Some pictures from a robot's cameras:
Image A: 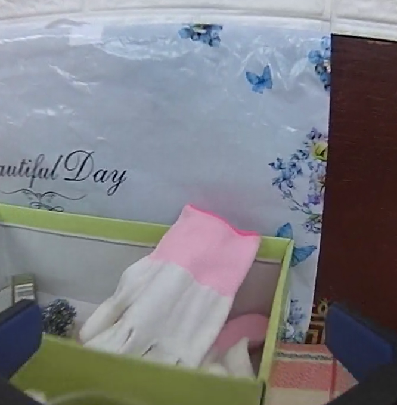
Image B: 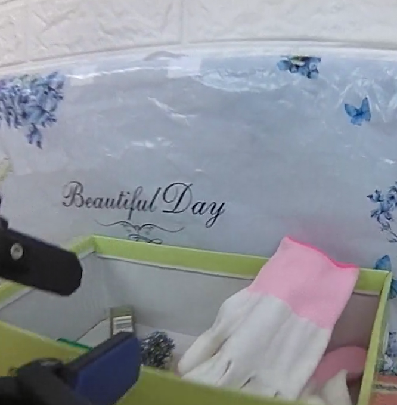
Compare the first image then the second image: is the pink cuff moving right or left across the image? right
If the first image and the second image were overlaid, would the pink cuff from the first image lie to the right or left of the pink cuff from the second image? left
